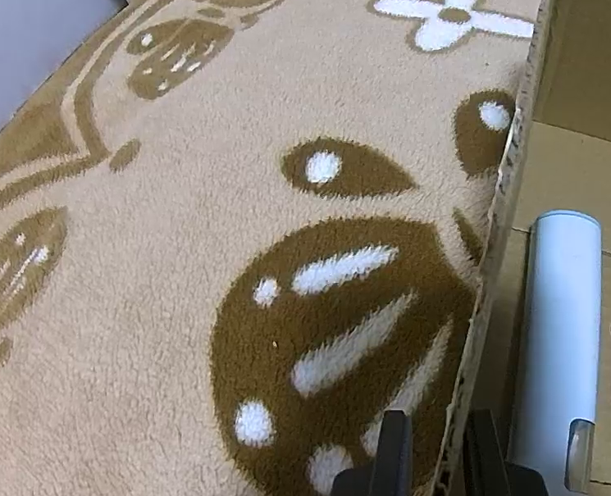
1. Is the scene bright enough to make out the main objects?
Yes, it's lit well enough
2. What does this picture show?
A tan and brown fuzzy fabric with butterfly and flower patterns lies beside the edge of a cardboard box holding a pale blue cylindrical object, with dark gripper fingers at the bottom.
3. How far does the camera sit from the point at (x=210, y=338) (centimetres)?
The camera is 20 cm from the point at (x=210, y=338).
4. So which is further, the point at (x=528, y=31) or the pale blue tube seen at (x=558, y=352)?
The farther one is the point at (x=528, y=31).
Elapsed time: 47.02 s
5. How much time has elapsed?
47.02 s
